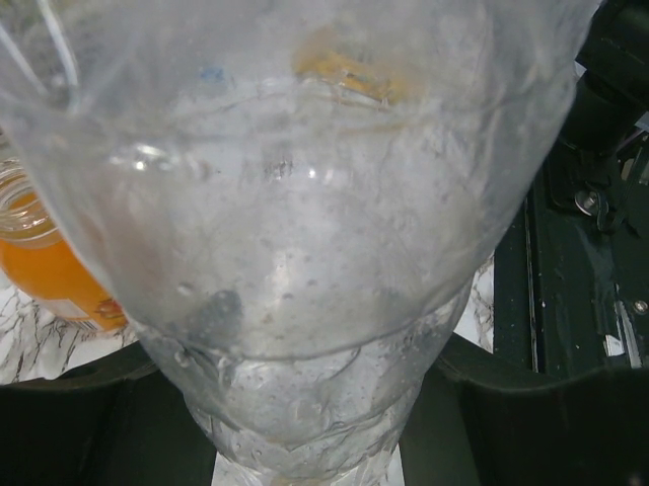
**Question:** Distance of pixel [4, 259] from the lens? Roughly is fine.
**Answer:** 20 cm

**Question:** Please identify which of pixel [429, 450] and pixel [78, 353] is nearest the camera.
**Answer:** pixel [429, 450]

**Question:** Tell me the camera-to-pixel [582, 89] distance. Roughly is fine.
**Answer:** 35 cm

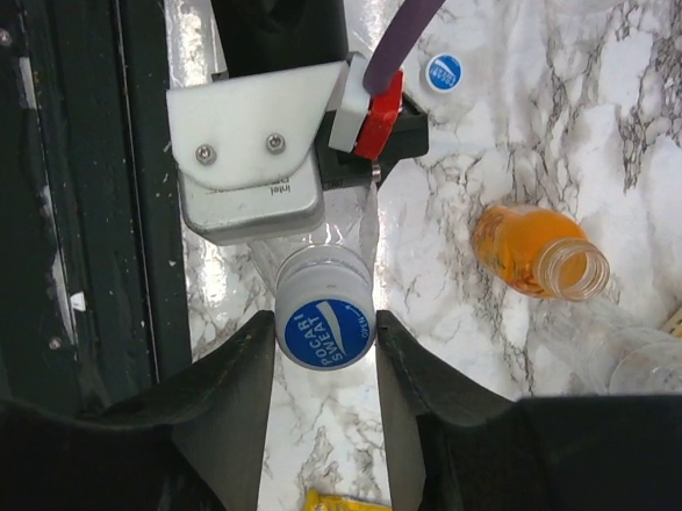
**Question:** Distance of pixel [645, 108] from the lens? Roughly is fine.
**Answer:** 37 cm

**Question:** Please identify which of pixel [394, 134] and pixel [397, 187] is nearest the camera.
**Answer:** pixel [394, 134]

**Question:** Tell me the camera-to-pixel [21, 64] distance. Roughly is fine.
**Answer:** 33 cm

